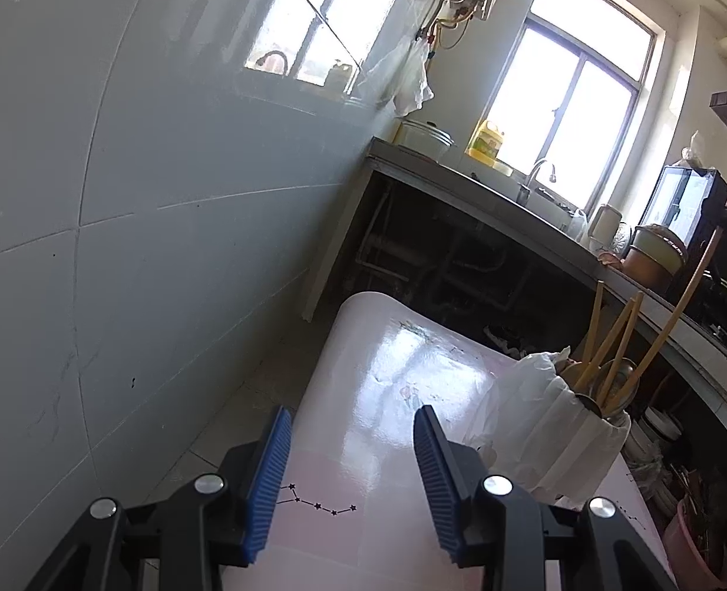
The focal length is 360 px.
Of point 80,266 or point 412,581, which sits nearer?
point 412,581

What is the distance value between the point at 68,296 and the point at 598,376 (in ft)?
1.57

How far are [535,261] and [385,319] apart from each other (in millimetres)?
1081

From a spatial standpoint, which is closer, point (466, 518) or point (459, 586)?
point (466, 518)

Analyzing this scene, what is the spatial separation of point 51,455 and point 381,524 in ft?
1.15

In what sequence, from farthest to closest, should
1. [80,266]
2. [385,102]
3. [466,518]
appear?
[385,102]
[80,266]
[466,518]

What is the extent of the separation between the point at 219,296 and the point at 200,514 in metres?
0.57

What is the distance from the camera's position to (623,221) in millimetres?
1463

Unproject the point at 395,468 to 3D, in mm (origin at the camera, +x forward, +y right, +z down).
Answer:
(318, 32, 165)

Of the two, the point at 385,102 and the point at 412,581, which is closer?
the point at 412,581

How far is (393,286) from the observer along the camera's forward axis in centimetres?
181.5

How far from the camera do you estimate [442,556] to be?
0.791 feet

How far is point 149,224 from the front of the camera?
323mm

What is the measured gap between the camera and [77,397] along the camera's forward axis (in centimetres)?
28.5

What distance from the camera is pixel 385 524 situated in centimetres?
25.3

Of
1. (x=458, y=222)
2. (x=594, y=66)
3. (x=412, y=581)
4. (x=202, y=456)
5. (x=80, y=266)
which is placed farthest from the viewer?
(x=594, y=66)

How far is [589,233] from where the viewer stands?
141.0 cm

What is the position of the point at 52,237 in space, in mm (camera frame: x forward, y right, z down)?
(199, -235, -52)

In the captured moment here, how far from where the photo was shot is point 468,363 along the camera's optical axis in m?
0.61

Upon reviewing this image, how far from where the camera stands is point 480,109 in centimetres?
155.8

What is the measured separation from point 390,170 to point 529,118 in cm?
102.0

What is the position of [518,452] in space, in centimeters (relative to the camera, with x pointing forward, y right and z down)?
(23.0, 11.5, 11.2)

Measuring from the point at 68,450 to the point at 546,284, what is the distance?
1704 mm
